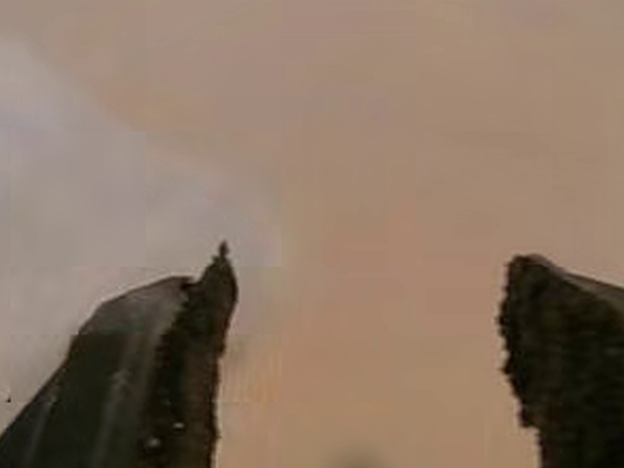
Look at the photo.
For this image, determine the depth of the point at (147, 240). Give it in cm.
17.7 centimeters.
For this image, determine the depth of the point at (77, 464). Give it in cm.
6.3 centimeters.
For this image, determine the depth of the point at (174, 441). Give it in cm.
7.2 centimeters.
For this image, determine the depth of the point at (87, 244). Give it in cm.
17.5 centimeters.
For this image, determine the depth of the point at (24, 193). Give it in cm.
18.4 centimeters.
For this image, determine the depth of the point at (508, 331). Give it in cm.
12.5 centimeters.
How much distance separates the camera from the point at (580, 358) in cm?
8.6 centimeters.
